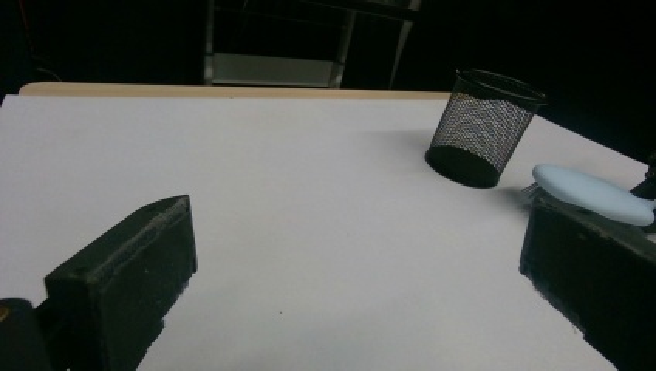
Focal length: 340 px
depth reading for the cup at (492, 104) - 309 mm
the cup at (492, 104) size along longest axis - 122 mm
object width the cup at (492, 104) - 77 mm
